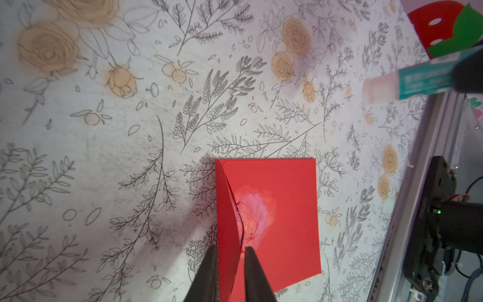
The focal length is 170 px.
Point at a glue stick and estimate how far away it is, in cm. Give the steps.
Pixel: (426, 78)
Edges: (420, 64), (429, 94)
Size in pixels = sqrt((429 - 420)^2 + (94 - 64)^2) = 31 px
Real size: about 1.9 cm
Depth = focal length * real size / size in pixels = 170 * 1.9 / 31 = 10.4 cm
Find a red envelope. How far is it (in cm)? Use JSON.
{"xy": [289, 250], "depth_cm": 13.6}
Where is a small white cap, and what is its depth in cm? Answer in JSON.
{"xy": [381, 87], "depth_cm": 11.7}
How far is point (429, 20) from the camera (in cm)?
30.9
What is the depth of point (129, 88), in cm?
11.3
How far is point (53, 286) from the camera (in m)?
0.092
